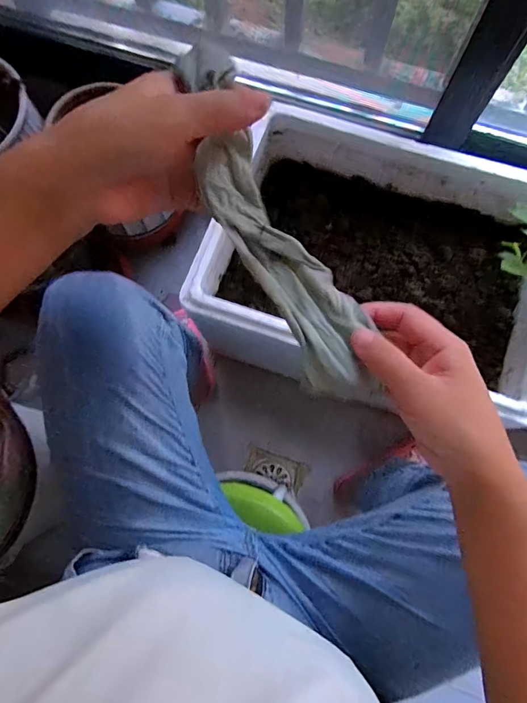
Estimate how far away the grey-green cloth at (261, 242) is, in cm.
24.3
